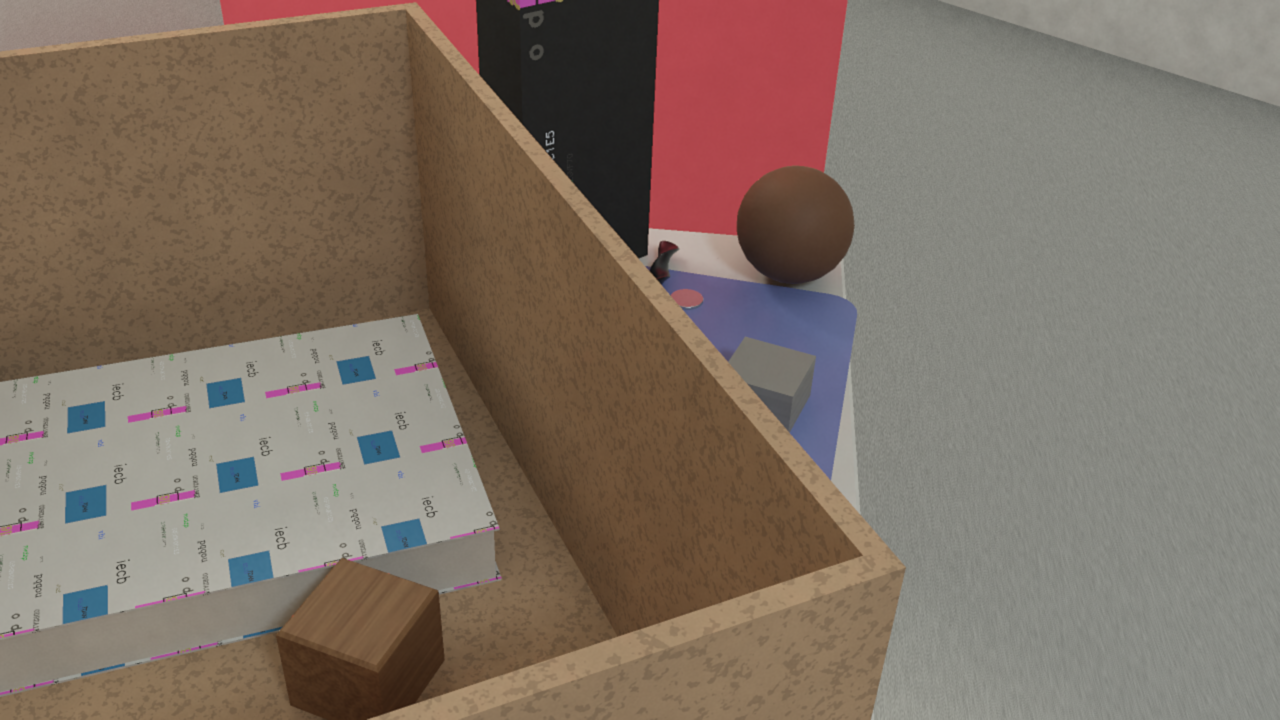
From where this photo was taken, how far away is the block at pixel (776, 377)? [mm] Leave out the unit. 587
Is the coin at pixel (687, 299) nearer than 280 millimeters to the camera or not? No.
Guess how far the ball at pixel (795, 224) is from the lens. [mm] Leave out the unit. 658
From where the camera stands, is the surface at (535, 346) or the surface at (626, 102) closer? surface at (535, 346)
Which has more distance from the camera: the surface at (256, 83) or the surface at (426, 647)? surface at (256, 83)
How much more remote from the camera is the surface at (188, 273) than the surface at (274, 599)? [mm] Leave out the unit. 125
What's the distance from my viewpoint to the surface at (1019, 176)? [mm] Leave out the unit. 2305
